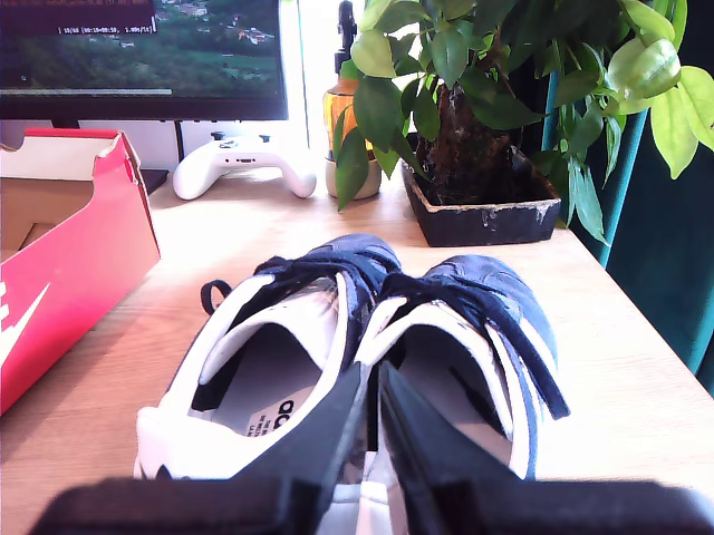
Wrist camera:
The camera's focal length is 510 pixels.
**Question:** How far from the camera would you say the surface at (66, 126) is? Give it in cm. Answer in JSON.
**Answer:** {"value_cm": 46.2}

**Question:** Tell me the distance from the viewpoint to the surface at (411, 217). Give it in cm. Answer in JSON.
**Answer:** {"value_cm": 51.4}

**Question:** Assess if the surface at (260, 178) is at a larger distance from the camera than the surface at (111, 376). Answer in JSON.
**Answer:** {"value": true}

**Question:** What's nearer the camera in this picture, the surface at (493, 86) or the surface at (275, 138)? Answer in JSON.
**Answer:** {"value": "surface at (493, 86)"}

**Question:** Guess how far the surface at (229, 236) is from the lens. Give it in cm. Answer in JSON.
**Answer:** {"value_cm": 48.5}

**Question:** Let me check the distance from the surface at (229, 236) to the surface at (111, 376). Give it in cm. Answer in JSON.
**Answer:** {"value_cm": 19.0}

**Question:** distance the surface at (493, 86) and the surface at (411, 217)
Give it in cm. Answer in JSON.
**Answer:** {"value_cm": 15.2}

